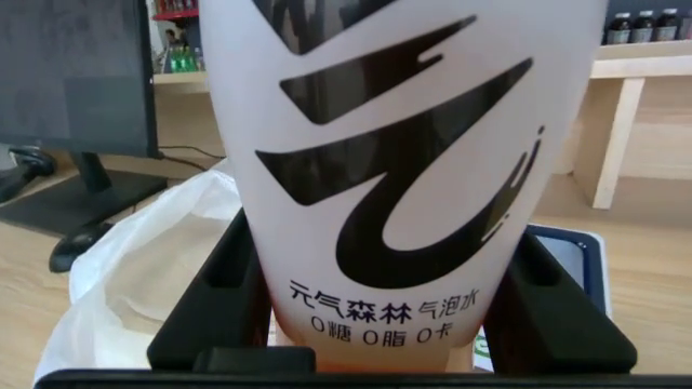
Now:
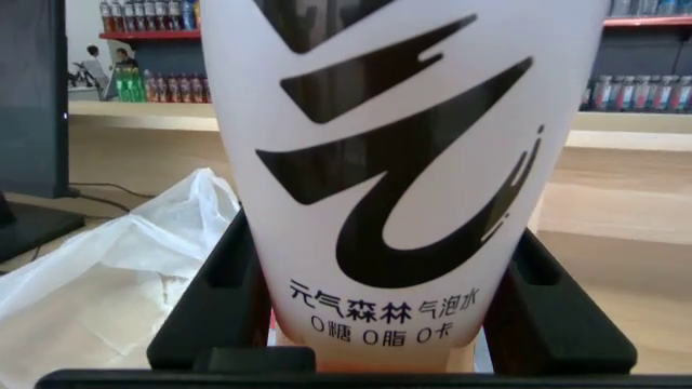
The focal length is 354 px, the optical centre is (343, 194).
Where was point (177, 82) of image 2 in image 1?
hidden
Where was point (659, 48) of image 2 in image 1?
out of view
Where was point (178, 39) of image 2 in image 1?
hidden
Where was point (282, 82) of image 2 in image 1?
on the gripper
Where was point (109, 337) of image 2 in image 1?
hidden
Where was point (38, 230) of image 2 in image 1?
[130, 192]
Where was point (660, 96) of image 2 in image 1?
out of view
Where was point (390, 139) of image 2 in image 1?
on the gripper
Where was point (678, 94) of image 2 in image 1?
out of view
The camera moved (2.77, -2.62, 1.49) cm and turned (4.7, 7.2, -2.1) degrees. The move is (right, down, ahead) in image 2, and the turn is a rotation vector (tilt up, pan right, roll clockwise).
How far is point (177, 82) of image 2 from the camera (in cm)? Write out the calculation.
In image 1: hidden, so can't triangulate
Depth ≈ 202.8 cm
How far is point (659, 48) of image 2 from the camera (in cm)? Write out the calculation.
In image 1: out of view, so can't triangulate
Depth ≈ 160.3 cm
